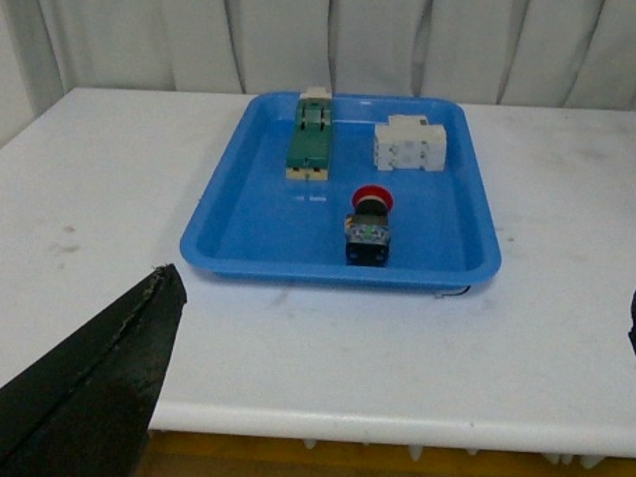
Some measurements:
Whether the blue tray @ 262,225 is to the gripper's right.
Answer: No.
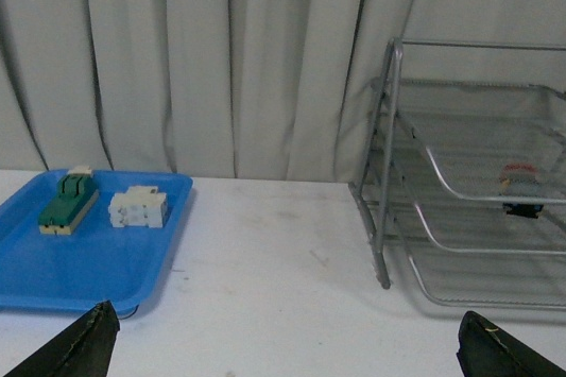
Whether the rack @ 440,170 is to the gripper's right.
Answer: Yes.
